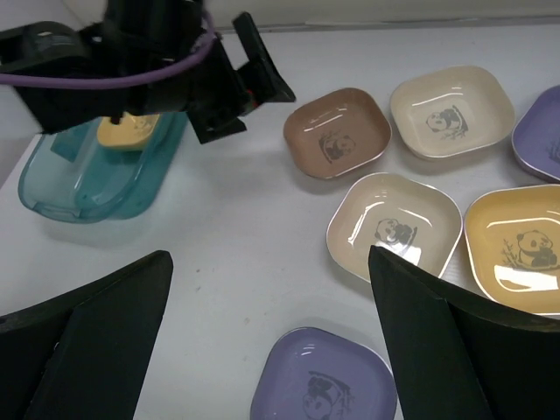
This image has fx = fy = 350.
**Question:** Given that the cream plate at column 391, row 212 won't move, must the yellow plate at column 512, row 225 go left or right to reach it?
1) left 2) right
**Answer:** 1) left

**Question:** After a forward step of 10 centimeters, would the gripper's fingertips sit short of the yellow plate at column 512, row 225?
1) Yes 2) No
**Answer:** 1) Yes

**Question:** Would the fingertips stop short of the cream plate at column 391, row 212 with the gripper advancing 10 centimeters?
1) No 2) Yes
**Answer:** 2) Yes

